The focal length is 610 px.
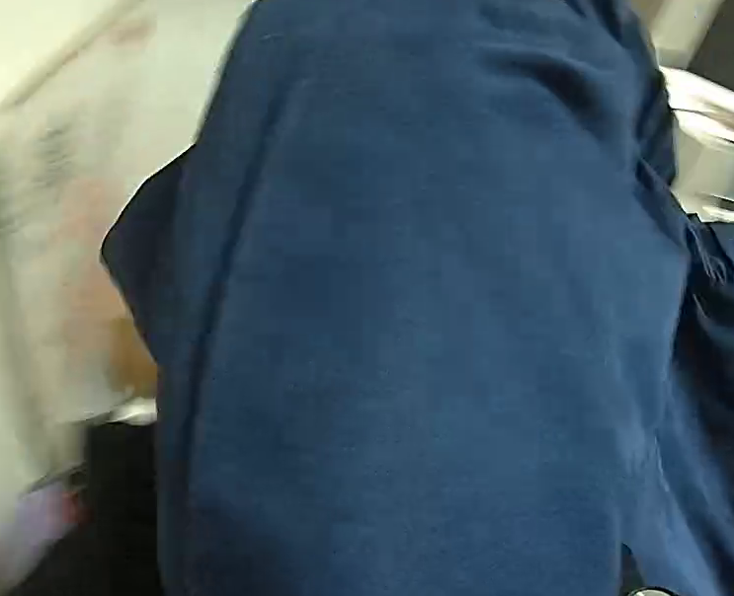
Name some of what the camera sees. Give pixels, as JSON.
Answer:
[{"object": "large navy blue garment", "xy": [435, 283]}]

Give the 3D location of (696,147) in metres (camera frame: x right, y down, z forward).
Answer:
(0.479, -0.232, 0.790)

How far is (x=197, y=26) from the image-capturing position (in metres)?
1.168

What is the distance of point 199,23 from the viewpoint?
3.817ft

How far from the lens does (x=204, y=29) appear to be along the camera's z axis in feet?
3.849

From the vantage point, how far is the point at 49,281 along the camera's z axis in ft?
2.775

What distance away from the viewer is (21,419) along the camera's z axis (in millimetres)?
771

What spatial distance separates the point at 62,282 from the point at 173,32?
0.594 meters

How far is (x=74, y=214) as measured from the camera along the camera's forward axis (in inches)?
36.18

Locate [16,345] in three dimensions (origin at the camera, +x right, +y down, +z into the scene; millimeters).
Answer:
(-490, 57, 743)

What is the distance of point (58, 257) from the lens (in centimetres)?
86.9

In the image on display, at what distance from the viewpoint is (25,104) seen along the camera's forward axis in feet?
1.924
